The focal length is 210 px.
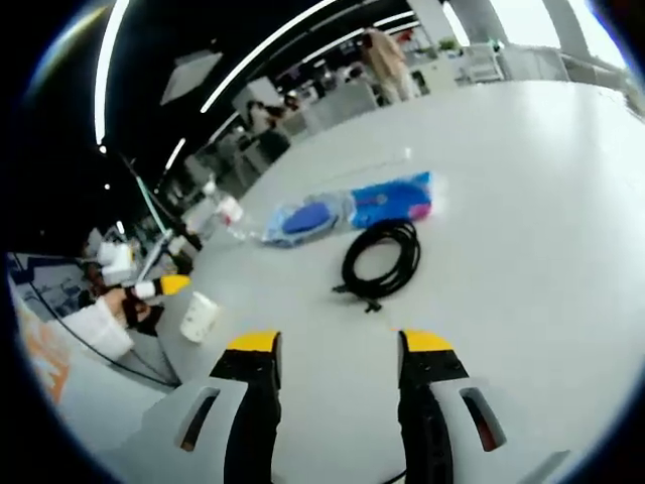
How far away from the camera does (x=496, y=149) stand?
0.285 metres

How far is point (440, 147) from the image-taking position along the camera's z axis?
0.378 m

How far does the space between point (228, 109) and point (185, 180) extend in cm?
191.2

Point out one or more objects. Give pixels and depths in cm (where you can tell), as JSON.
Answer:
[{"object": "bottle", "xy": [227, 214], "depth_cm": 46.7}, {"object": "cup", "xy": [199, 317], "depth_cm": 31.6}, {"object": "bag", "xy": [307, 220], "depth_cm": 40.4}, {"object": "cable", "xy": [382, 257]}]

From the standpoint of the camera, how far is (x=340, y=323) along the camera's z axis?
0.227 metres

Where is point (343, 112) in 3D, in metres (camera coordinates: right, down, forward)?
(0.047, -0.677, 1.032)

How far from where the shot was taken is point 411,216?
27.8 centimetres

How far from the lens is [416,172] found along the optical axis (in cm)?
35.8

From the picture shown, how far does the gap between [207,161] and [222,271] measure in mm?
4813

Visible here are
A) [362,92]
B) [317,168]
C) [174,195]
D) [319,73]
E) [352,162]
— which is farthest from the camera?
[174,195]

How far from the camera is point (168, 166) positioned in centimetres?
365.5

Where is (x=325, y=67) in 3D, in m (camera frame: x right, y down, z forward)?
(-0.154, -2.725, 2.654)

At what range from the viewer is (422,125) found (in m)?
0.500

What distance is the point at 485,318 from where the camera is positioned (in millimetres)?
147

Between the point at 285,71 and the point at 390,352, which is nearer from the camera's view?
the point at 390,352

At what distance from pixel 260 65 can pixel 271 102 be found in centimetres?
86.1

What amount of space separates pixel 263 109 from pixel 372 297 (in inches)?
149.68
